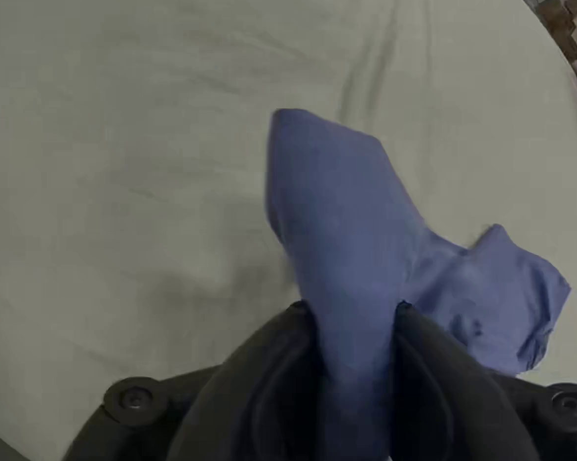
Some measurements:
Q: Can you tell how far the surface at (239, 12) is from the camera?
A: About 21.2 cm.
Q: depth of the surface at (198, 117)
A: About 20.0 cm.
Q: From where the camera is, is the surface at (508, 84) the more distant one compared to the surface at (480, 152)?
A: Yes.
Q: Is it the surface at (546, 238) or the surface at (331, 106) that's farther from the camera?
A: The surface at (546, 238).
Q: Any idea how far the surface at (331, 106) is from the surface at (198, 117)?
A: About 11.9 cm.
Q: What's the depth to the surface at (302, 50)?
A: About 23.1 cm.
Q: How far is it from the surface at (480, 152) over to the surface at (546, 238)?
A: About 23.1 cm.
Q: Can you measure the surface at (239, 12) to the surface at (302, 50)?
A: About 7.5 cm.
